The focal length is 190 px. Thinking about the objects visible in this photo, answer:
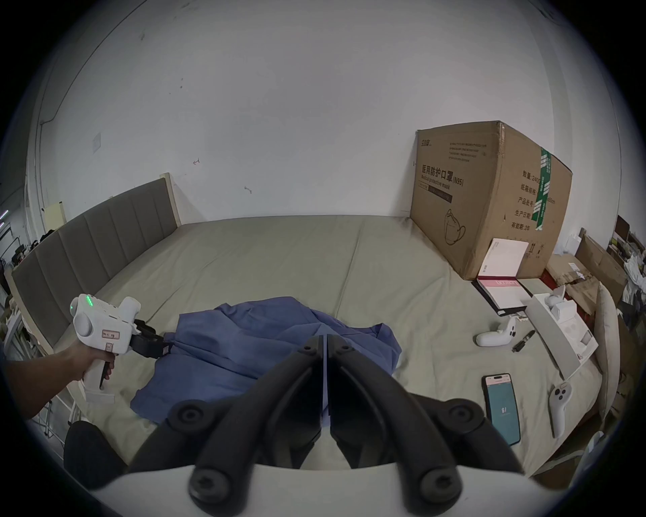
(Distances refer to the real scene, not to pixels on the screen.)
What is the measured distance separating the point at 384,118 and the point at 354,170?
1.072ft

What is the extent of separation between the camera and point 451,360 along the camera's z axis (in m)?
0.289

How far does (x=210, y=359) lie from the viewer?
11.68 inches

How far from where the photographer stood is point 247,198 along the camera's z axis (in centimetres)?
101.7

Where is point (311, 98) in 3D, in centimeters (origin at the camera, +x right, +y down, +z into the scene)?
(-5.6, -79.6, 73.3)

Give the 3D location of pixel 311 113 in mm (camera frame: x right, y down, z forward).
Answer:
(-58, -724, 778)

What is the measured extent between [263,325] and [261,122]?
0.967m

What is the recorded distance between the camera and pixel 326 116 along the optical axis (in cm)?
78.3

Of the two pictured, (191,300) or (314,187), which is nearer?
(191,300)

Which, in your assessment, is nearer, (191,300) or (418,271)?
(191,300)

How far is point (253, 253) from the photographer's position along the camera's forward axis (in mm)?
672

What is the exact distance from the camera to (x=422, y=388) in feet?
0.831

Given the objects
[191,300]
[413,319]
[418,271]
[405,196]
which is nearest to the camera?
[413,319]

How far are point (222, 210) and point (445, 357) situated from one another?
4.110 ft

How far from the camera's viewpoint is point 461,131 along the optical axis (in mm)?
435

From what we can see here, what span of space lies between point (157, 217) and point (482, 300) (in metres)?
1.576

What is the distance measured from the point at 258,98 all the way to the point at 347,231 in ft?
2.778

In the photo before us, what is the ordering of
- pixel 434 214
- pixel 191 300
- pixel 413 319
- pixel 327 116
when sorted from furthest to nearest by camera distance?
pixel 327 116 → pixel 434 214 → pixel 191 300 → pixel 413 319

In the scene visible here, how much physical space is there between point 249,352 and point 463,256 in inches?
26.07

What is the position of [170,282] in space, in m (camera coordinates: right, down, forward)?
(-0.525, 0.083, 0.517)

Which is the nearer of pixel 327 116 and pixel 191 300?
pixel 191 300

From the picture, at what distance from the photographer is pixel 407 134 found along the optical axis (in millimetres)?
798

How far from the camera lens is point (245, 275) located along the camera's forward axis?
0.552m
